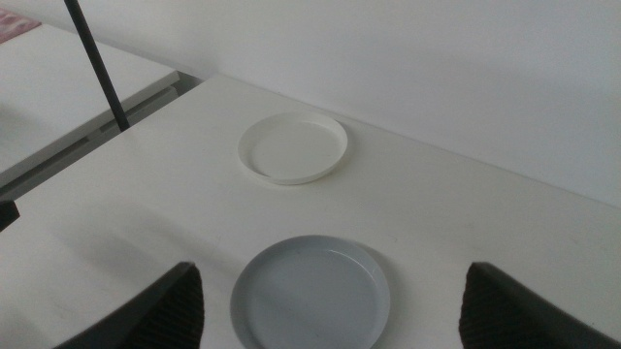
**Could you tell me how far apart pixel column 589, row 133 and pixel column 564, row 38 really are (cm)? Leave out the unit.**
13.2

**Give me the depth of pixel column 564, row 38. Use cm. Leave out the unit.**
51.0

**Distance from pixel column 490, row 310 to pixel column 245, row 276 (cm)? Leave out the unit.**
45.4

**Which one's nearer, pixel column 383, row 325 or pixel column 490, row 310?**
pixel column 490, row 310

**Of pixel column 42, row 298 and pixel column 103, row 120, which is a longer way from the camera?**
pixel column 103, row 120

**Give me the depth of pixel column 589, row 133. Use cm. Leave out the unit.**
56.0

**Pixel column 245, row 276 is how far from the camera (cm)? Leave out the unit.**
53.2

